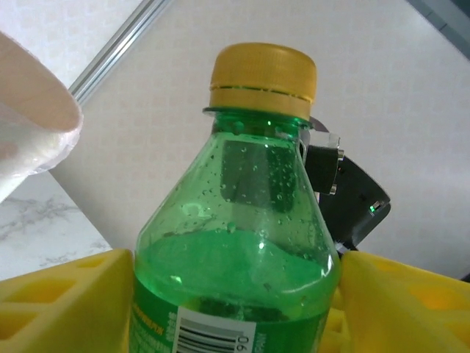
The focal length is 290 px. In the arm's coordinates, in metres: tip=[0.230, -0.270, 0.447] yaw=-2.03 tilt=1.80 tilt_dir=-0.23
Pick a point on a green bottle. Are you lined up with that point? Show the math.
Green bottle: pixel (235, 243)
Spot straight below the gripper: (236, 265)
Error right in the image ≈ -0.009 m
Error up in the image ≈ -0.011 m (as if seen from straight overhead; perspective puts the point's pixel above the landing spot)
Image right, in the arm's axes = (cos(yaw), sin(yaw)) = (cos(-2.03), sin(-2.03)) = (-0.443, -0.896)
Image up, in the arm's axes = (-sin(yaw), cos(yaw)) = (0.896, -0.443)
Move = error right × image right + error up × image up = -0.009 × (-0.443, -0.896) + (-0.011) × (0.896, -0.443) = (-0.006, 0.013) m
Target = tip + move = (0.230, -0.270) + (-0.006, 0.013) = (0.224, -0.257) m
Length of the move = √((-0.006)² + 0.013²) = 0.014 m
Lined up (within 0.02 m)? 0.014 < 0.02, so yes
